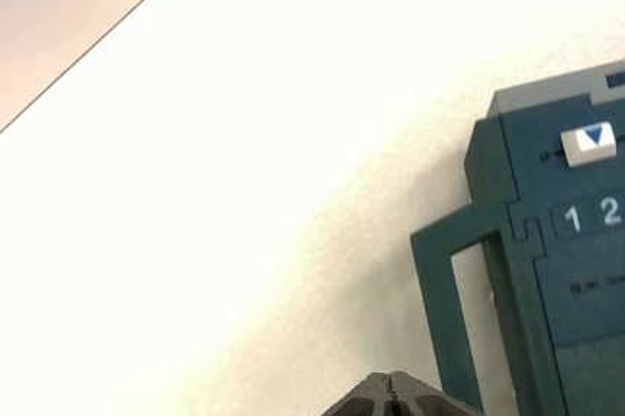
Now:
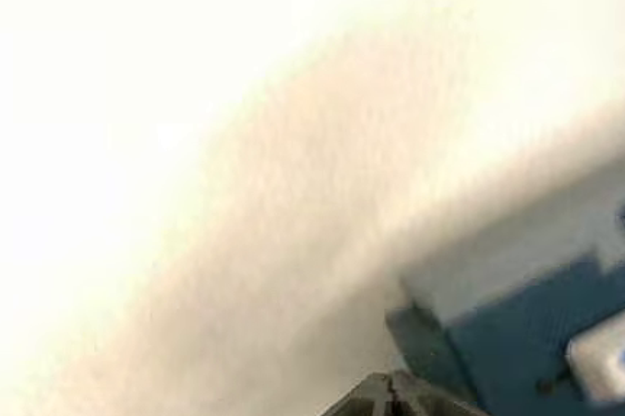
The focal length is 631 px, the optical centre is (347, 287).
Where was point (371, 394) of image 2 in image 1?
on the gripper
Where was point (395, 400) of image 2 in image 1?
on the gripper
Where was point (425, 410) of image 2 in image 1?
on the gripper
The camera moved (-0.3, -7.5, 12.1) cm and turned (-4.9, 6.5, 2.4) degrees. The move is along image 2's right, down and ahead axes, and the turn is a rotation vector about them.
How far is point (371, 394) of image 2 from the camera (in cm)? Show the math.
In image 1: it moves with the camera, so can't triangulate
Depth ≈ 12.0 cm
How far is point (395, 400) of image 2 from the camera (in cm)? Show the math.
In image 1: it moves with the camera, so can't triangulate
Depth ≈ 12.3 cm
